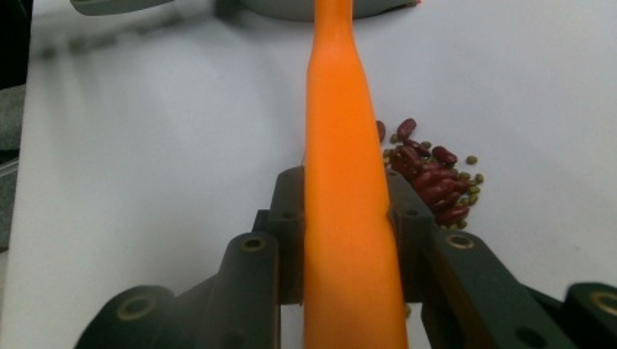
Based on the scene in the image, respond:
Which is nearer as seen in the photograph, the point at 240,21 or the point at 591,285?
the point at 591,285

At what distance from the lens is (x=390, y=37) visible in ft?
0.778

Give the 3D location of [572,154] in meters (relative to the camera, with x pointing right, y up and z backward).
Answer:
(0.139, 0.010, -0.164)

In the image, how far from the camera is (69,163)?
0.626 feet

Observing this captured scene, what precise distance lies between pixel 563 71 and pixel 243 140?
0.207 m

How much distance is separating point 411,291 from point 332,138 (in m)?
0.046

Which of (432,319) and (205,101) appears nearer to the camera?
(432,319)

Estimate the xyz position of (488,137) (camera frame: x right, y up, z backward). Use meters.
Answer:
(0.100, 0.020, -0.175)

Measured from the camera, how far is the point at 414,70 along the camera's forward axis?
0.213 meters

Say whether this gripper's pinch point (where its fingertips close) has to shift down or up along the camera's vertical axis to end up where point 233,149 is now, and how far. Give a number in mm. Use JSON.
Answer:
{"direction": "up", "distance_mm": 21}

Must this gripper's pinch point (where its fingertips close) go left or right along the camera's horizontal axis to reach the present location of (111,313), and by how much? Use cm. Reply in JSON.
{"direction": "left", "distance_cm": 4.3}

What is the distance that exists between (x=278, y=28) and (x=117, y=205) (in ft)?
0.585

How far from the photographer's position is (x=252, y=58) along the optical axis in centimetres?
23.5

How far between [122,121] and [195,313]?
0.614ft

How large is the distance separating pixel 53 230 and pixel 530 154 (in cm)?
25.5

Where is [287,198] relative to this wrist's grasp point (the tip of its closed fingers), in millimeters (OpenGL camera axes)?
(-15, 0, 24)

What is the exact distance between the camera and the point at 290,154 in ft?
0.588

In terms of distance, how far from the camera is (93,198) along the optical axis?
174 mm

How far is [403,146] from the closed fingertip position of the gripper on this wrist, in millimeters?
78

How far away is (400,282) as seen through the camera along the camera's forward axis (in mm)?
78

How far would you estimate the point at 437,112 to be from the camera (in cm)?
18.9

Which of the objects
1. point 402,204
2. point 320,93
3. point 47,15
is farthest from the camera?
point 47,15

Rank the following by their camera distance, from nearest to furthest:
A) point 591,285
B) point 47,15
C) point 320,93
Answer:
point 591,285 < point 320,93 < point 47,15

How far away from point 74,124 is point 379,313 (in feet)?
0.761

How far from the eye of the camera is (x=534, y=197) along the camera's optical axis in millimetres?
152

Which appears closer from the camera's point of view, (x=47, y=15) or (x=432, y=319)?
(x=432, y=319)

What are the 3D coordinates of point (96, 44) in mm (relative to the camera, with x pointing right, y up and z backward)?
(-178, 109, -265)
